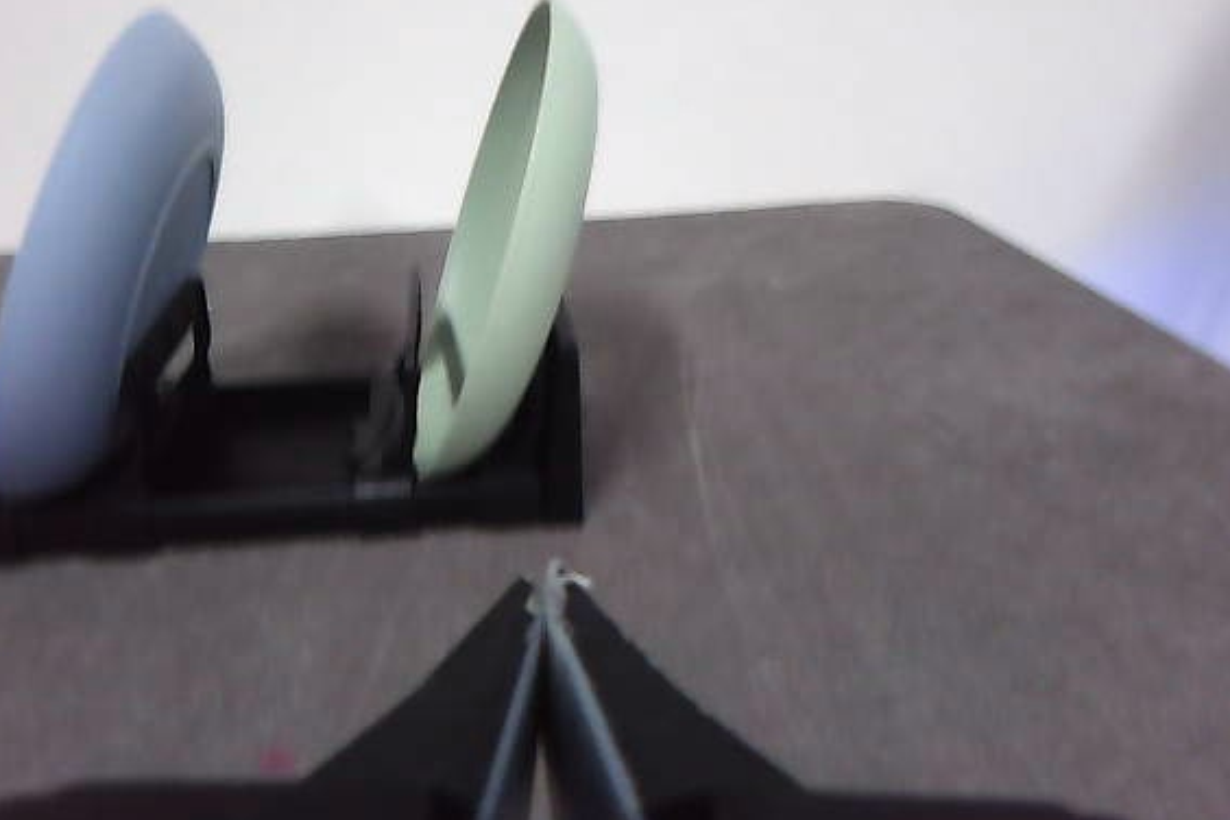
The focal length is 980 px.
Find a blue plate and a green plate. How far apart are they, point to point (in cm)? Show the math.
Blue plate: at (103, 249), depth: about 31.4 cm
Green plate: at (517, 227), depth: about 30.9 cm
Gap across the image: about 13.2 cm
Depth gap = 31.4 - 30.9 = 0.5 cm
Total distance = sqrt(gap across the image^2 + depth gap^2) = sqrt(13.2^2 + 0.5^2) = 13.2 cm
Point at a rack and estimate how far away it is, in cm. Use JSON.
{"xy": [278, 467], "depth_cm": 43.1}
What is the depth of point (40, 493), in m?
0.362
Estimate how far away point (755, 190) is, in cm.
77.1
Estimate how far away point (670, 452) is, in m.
0.447
